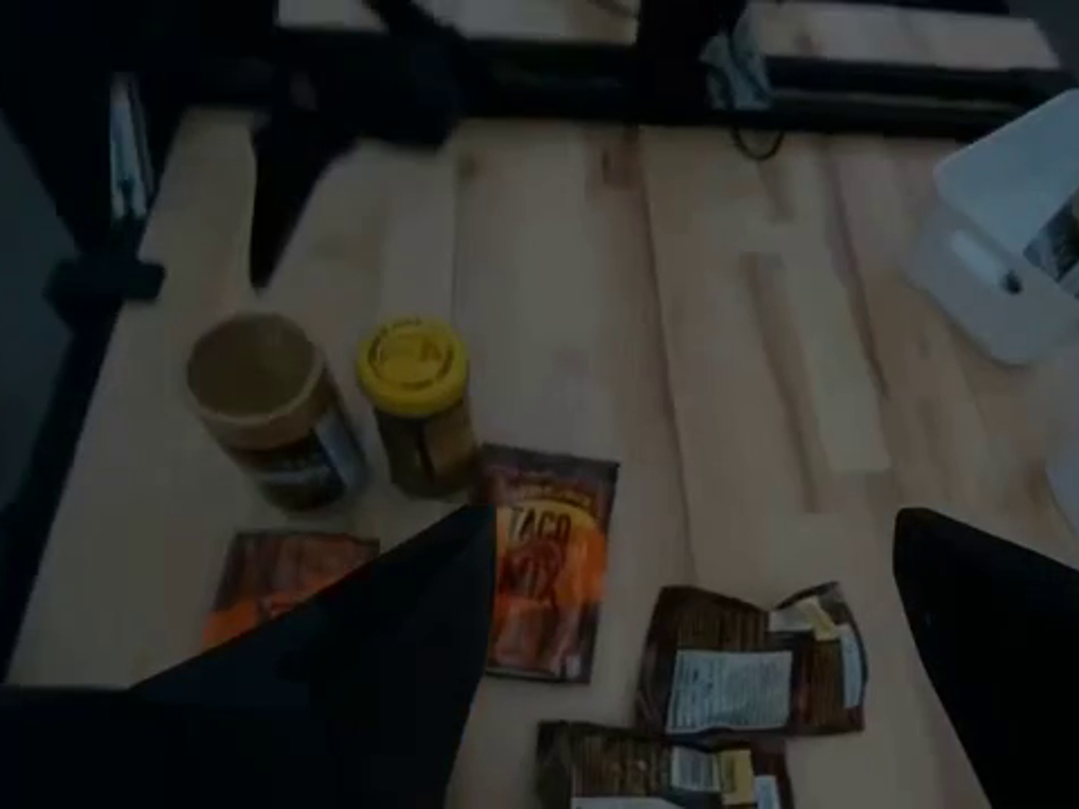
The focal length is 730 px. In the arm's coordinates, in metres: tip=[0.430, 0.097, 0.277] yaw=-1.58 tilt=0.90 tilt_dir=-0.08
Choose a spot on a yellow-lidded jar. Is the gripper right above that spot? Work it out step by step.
Yellow-lidded jar: pixel (414, 369)
Where the gripper would land: (606, 741)
Error right in the picture ≈ -0.094 m
Error up in the picture ≈ 0.138 m
Picture right, in the arm's axes = (cos(yaw), sin(yaw)) = (cos(-1.58), sin(-1.58)) = (-0.009, -1.000)
Picture up, in the arm's axes = (-sin(yaw), cos(yaw)) = (1.000, -0.009)
Move = error right × picture right + error up × picture up = -0.094 × (-0.009, -1.000) + 0.138 × (1.000, -0.009) = (0.139, 0.093) m
Target = tip + move = (0.430, 0.097) + (0.139, 0.093) = (0.569, 0.190) m
Length of the move = √(0.139² + 0.093²) = 0.167 m
Lined up (within 0.02 m)? 0.167 ≥ 0.02, so no
